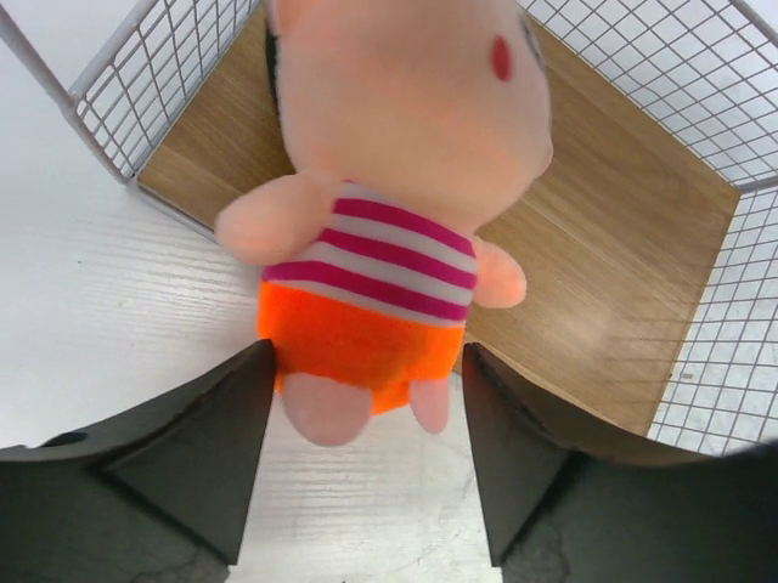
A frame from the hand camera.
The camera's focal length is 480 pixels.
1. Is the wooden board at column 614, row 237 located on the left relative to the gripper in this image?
No.
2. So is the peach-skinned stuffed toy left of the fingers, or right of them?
Right.
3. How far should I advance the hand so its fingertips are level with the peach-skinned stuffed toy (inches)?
Around 1.9 inches.
